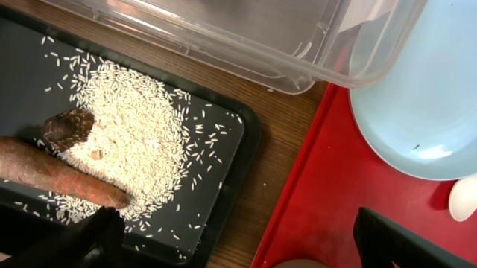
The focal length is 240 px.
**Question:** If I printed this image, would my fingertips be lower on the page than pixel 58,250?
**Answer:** No

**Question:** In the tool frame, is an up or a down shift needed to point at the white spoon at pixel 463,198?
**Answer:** Down

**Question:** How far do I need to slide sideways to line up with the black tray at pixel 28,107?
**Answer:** Left by 18.6 centimeters

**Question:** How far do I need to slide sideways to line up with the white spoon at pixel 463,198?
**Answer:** Right by 21.8 centimeters

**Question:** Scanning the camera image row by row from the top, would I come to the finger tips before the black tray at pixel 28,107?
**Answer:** No

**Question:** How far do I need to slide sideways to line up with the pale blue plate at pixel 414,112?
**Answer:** Right by 16.6 centimeters

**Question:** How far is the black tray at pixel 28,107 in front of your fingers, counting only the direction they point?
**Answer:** 13.0 centimeters

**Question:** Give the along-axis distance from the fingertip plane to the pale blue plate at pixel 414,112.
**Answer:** 14.2 centimeters

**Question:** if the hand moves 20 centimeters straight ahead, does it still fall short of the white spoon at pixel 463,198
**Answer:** No

